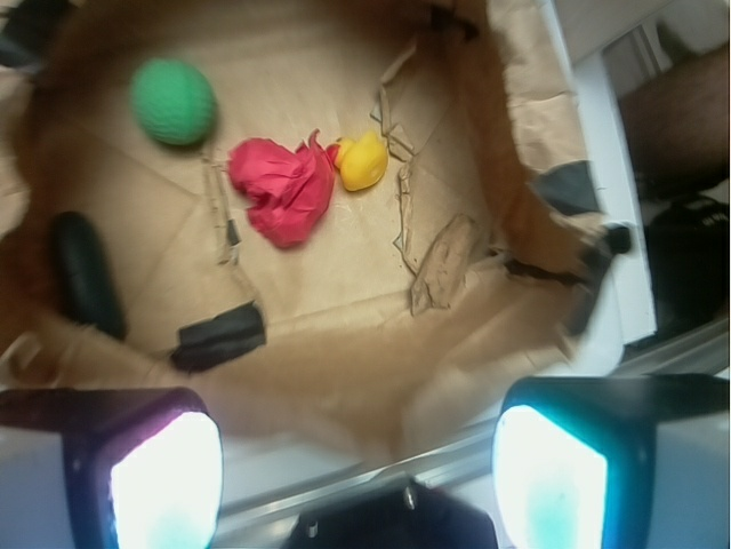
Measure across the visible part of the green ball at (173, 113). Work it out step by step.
Physical span ≈ 4.3 cm
Endpoints: (173, 60), (173, 145)
Span in pixels = 145 − 60 = 85 px
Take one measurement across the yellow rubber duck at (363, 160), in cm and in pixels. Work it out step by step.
Physical span ≈ 3.2 cm
Endpoints: (338, 170), (388, 152)
Span in pixels = √((388 − 338)² + (170 − 152)²) = 53 px
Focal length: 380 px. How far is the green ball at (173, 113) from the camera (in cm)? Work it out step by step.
Depth = focal length × physical span ÷ span in pixels = 380 × 4.3 ÷ 85 = 19.2 cm
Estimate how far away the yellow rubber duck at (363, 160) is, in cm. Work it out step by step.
Depth = focal length × physical span ÷ span in pixels = 380 × 3.2 ÷ 53 = 22.9 cm
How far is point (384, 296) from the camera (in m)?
0.23
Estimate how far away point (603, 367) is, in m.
0.25
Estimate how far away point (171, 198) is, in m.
0.21
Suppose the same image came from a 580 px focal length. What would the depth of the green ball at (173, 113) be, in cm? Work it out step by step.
Depth = focal length × physical span ÷ span in pixels = 580 × 4.3 ÷ 85 = 29.3 cm
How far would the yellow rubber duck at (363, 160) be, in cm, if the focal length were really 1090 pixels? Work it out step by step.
Depth = focal length × physical span ÷ span in pixels = 1090 × 3.2 ÷ 53 = 65.8 cm
